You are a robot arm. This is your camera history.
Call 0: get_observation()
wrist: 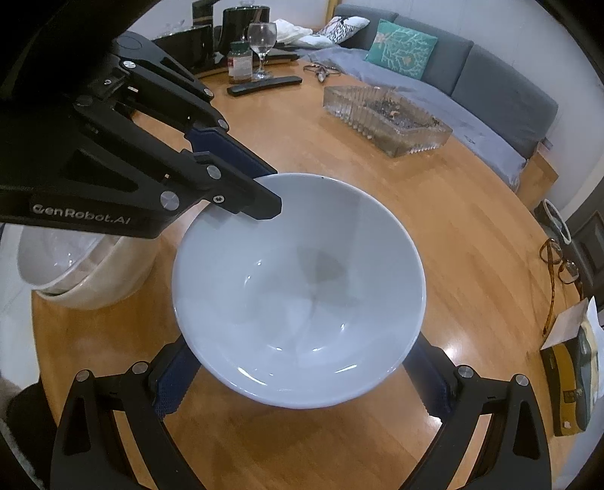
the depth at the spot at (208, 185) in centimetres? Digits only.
8.0

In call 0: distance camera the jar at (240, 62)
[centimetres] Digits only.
31.8

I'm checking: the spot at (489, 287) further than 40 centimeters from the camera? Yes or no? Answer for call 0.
no

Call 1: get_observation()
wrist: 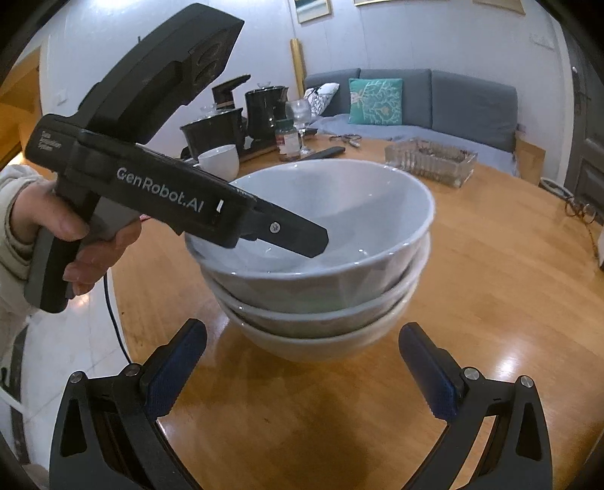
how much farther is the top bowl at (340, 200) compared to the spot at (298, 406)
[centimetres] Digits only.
3.8

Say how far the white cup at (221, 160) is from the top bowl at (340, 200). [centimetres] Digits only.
32.7

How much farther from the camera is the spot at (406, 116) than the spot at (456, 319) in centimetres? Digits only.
116.0

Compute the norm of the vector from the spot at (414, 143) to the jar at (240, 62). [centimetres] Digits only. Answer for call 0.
35.5

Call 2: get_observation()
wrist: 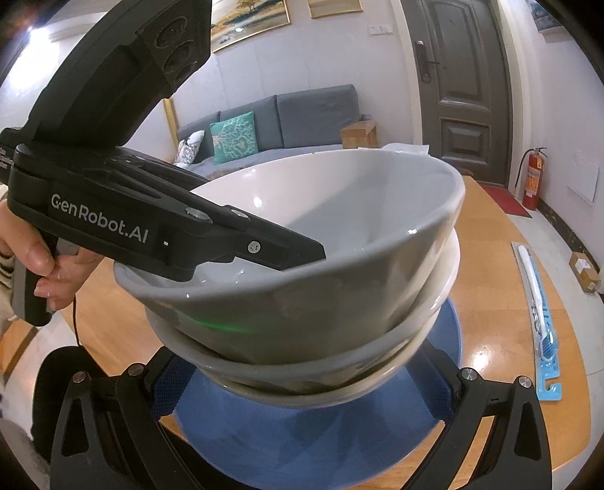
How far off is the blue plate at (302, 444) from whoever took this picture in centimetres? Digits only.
11.1

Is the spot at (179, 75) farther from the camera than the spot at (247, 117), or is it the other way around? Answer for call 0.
spot at (247, 117)

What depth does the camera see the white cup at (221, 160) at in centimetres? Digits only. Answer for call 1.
39.1

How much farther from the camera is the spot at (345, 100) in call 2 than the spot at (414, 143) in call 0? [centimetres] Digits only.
110.2

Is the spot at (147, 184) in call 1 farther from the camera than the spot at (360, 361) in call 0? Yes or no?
no

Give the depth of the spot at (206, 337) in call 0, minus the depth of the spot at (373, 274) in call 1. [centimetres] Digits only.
2.7

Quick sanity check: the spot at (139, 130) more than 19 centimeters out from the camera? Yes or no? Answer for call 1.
no

